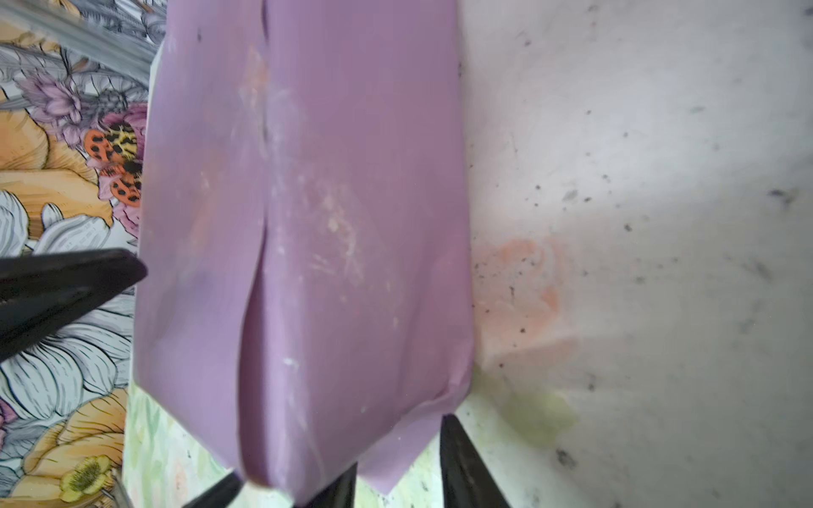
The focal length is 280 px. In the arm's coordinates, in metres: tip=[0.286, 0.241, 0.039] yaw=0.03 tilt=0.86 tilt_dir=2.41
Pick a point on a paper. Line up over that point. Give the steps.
Paper: at (308, 220)
Going straight down, the gripper lands at: (443, 404)
Gap right in the picture ≈ 0.010 m, after correcting for the viewing angle (in raw pixels, the point is left of the landing spot)
Gap up in the picture ≈ 0.057 m
Picture right, in the arm's axes = (cos(yaw), sin(yaw)) = (cos(0.03), sin(0.03)) = (1.000, 0.030)
Picture up, in the arm's axes = (-sin(yaw), cos(yaw)) = (-0.030, 1.000)
Move = gap right × picture right + gap up × picture up = 0.010 × (1.000, 0.030) + 0.057 × (-0.030, 1.000) = (0.008, 0.057) m
Goal = tip + move = (0.286, 0.241) + (0.008, 0.057) = (0.294, 0.298) m
Length of the move = √(0.008² + 0.057²) = 0.058 m
Already lined up (within 0.02 m)? 0.058 ≥ 0.02, so no
